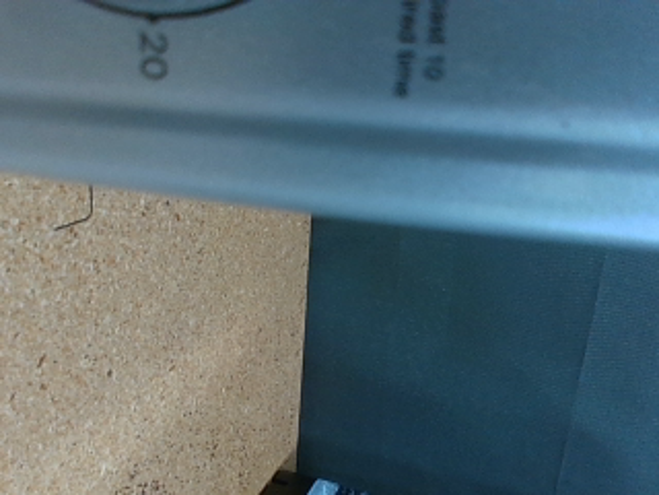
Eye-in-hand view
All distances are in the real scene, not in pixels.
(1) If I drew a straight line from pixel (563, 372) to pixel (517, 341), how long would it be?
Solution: 3.4 centimeters
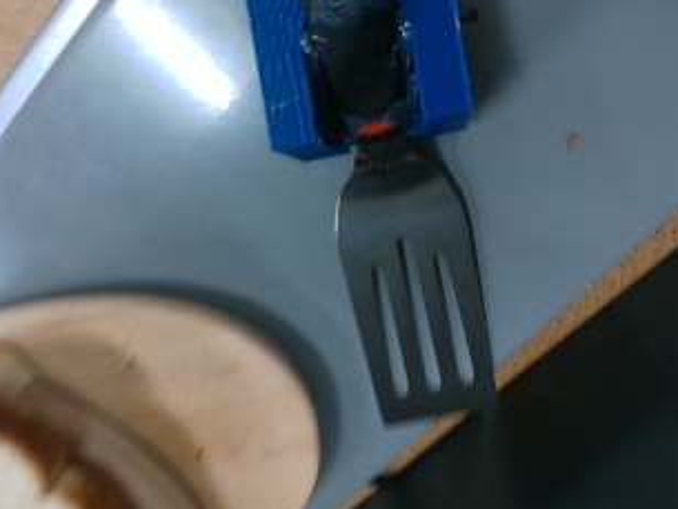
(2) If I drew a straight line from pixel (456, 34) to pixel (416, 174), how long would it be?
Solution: 5.7 centimeters
